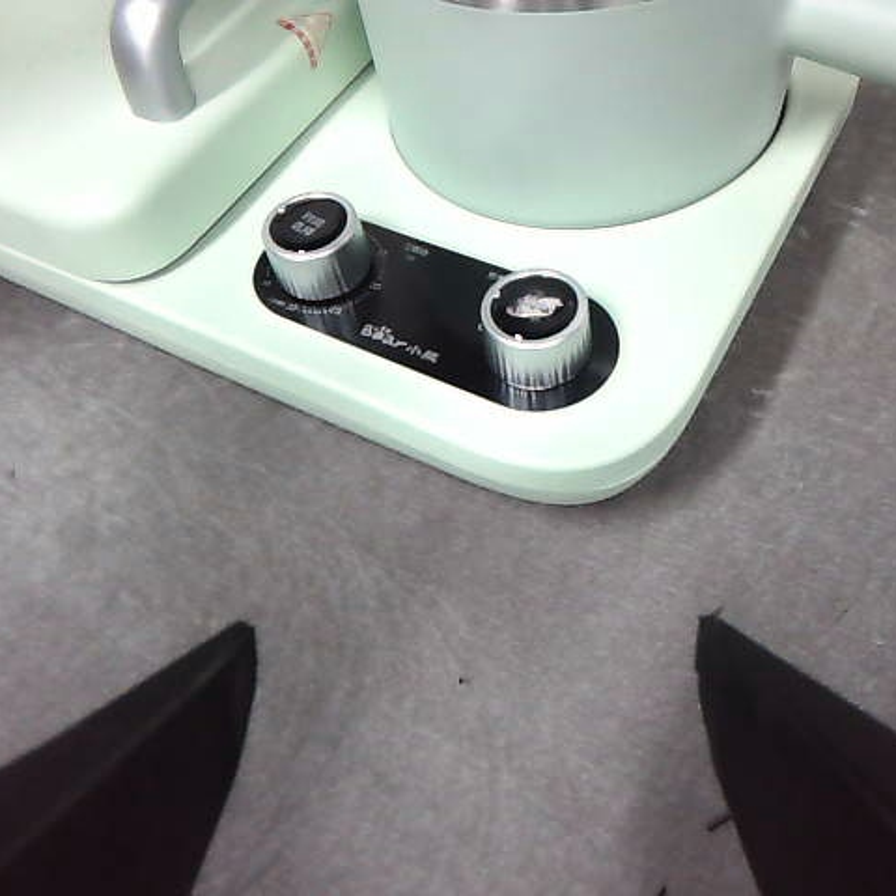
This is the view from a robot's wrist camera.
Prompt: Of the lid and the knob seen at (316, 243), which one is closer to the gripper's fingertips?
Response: knob

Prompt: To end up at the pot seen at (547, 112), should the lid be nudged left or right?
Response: right

